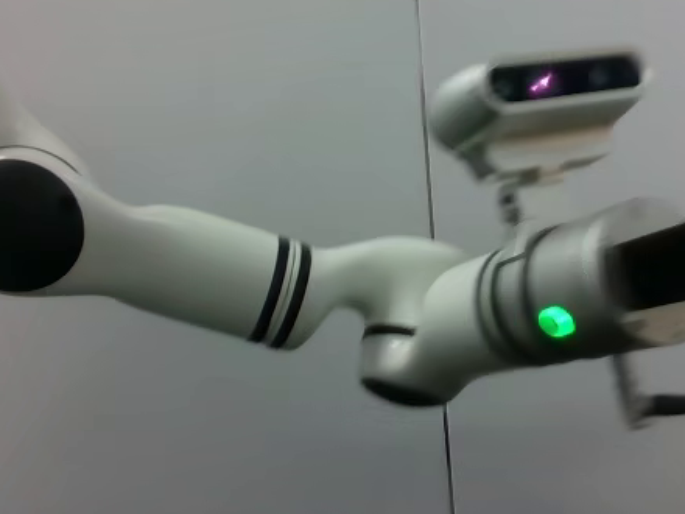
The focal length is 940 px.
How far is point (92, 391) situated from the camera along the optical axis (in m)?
0.755

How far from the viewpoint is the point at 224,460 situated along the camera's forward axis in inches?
29.88

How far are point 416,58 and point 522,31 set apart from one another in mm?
89

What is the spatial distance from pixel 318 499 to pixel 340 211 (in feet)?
0.768

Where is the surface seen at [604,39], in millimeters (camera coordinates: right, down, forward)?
(213, -176, 767)

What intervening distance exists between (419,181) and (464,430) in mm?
207

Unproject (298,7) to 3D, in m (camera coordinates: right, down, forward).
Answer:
(-0.035, -0.199, 0.760)

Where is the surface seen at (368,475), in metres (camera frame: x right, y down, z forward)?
(0.021, 0.178, 0.763)

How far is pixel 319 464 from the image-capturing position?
762 mm

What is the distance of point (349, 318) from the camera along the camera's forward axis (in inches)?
29.99

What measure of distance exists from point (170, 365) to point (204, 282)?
0.328 m

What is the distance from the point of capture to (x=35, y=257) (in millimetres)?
414

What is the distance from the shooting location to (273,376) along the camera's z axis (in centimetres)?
76.0

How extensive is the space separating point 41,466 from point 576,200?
1.570 feet

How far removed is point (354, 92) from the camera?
2.493ft

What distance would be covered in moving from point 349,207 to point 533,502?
28.5 centimetres

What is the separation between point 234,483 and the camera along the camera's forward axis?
2.491ft

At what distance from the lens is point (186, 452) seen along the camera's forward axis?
758mm
